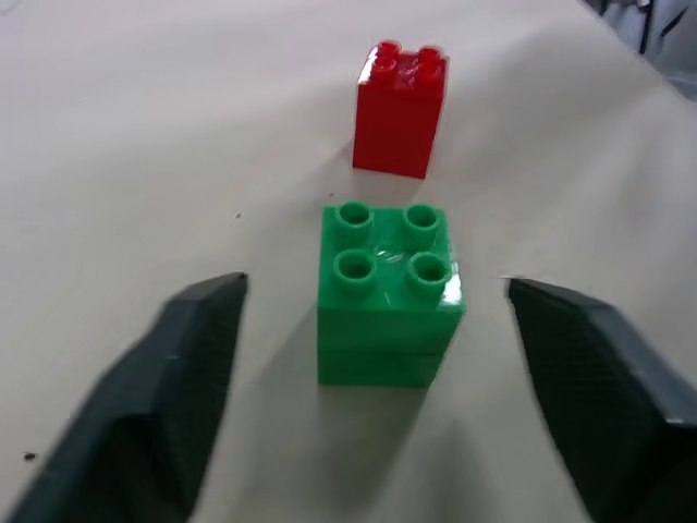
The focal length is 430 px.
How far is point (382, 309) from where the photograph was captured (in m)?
0.092

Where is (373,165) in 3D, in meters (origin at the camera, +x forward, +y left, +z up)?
(0.188, -0.011, 0.043)

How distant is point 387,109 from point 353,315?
105 millimetres

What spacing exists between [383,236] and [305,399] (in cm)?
5.0

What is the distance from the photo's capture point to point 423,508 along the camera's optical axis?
4.01 inches

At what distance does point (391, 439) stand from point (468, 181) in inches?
4.70

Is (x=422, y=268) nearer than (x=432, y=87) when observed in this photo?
Yes

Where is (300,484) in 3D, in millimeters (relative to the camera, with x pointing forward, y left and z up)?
(103, 12, -54)

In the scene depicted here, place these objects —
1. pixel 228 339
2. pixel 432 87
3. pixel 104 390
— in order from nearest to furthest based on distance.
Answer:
pixel 104 390, pixel 228 339, pixel 432 87

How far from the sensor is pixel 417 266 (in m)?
0.096

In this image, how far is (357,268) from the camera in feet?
0.320

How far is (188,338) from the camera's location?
6.8 cm

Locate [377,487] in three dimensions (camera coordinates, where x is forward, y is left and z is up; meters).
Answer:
(0.105, -0.007, -0.055)

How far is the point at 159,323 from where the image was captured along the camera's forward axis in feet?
0.233

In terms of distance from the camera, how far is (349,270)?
97 mm

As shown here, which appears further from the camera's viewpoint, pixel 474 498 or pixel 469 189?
pixel 469 189

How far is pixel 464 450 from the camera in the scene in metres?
0.110

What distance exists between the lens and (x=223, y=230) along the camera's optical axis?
162mm

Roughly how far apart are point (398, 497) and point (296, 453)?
27 mm

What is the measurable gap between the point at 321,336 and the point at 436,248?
3.4 centimetres

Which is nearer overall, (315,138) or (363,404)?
(363,404)

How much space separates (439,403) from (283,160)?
0.413 feet

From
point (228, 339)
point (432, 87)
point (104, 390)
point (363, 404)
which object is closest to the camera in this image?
point (104, 390)
